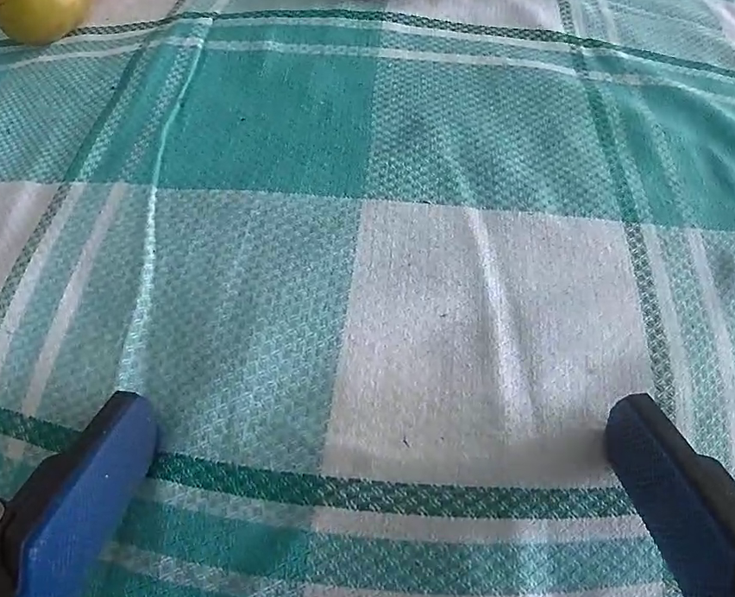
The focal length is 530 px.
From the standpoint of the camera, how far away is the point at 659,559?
0.093 m

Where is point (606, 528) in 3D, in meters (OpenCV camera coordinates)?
(0.050, 0.050, 0.098)

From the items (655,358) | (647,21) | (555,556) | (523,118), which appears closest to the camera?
(555,556)

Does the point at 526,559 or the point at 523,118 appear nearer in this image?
the point at 526,559

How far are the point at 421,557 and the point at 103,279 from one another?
104mm

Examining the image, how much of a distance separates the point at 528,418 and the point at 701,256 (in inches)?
2.98

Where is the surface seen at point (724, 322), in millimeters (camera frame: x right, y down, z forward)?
(97, 9, 122)

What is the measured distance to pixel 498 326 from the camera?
0.124 meters

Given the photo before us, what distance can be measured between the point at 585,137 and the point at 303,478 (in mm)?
133

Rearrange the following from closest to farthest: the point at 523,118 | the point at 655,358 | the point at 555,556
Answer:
the point at 555,556, the point at 655,358, the point at 523,118

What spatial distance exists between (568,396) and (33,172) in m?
0.177

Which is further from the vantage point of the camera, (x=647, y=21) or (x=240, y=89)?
(x=647, y=21)

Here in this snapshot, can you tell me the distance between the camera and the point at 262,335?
12.3 cm

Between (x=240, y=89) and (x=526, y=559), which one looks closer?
(x=526, y=559)

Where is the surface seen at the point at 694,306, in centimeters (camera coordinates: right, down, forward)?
(8.8, 0.4, 12.5)

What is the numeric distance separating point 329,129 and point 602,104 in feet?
0.316

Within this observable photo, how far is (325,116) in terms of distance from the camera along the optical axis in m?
0.163

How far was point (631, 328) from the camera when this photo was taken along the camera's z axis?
4.81 inches

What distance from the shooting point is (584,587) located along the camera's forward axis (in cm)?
9.2

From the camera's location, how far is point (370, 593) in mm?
94

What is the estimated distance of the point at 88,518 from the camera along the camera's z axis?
0.252 feet

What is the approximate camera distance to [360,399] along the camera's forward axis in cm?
11.5

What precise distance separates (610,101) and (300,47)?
11.7 centimetres
